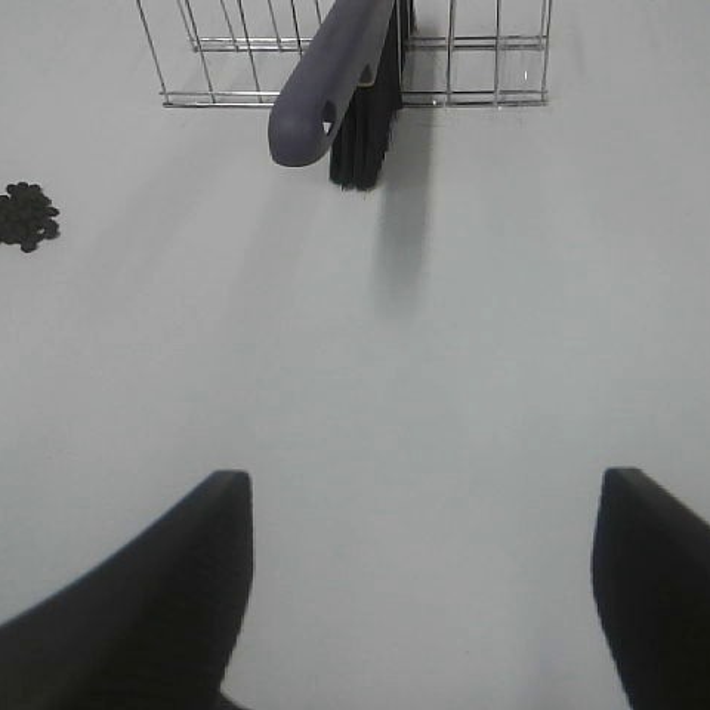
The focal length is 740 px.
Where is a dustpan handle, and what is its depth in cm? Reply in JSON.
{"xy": [340, 59], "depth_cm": 37.4}
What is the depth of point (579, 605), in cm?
33.7
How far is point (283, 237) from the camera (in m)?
0.49
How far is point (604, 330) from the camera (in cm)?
43.6
